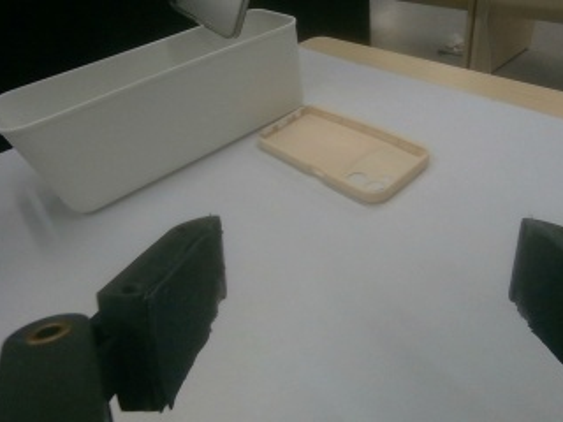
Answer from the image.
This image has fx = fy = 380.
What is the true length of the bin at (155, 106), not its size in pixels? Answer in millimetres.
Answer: 262
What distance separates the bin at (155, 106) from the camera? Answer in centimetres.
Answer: 33.3
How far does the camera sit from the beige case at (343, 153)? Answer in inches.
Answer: 14.5
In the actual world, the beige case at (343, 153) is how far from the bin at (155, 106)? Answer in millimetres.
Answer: 173
